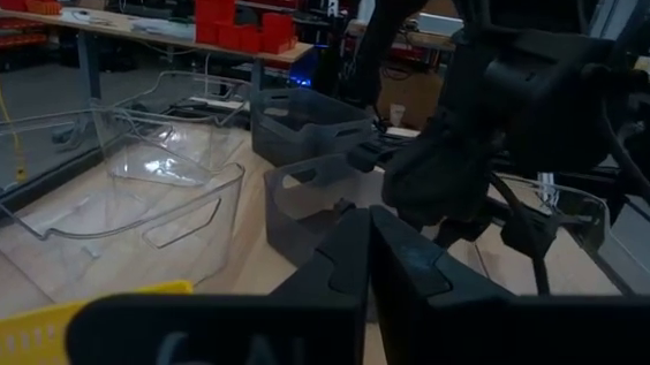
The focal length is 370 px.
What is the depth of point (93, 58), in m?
2.89
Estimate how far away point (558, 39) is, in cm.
20.6
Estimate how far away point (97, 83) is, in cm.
300.1
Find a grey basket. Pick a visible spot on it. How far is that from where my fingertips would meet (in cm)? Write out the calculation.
Where the fingertips would meet: pixel (373, 226), depth ≈ 11.0 cm
Grey basket: pixel (309, 127), depth ≈ 55.2 cm
Ahead = object depth - fingertip depth = 55.2 - 11.0 = 44.2 cm
Right of the fingertips ≈ -5.4 cm
Down from the fingertips ≈ -6.9 cm
Straight-line distance = √(ahead² + right² + down²) = √(44.2² + (-5.4)² + (-6.9)²) = 45.1 cm
